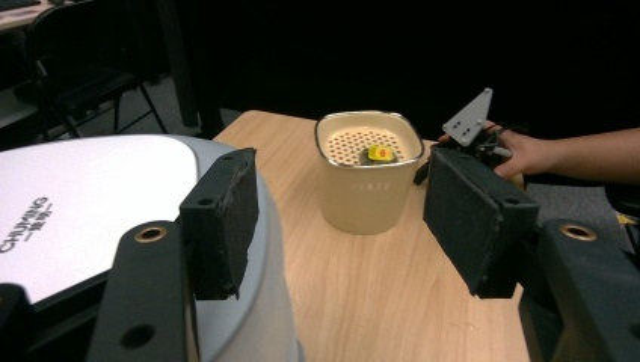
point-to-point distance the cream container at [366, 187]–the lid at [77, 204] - 311 mm
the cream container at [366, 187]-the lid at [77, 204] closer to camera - the lid
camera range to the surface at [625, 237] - 1192 mm
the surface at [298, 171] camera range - 601 mm
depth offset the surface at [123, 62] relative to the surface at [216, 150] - 1575 mm
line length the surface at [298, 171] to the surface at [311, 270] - 218 mm
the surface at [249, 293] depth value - 138 mm
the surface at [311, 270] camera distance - 434 mm
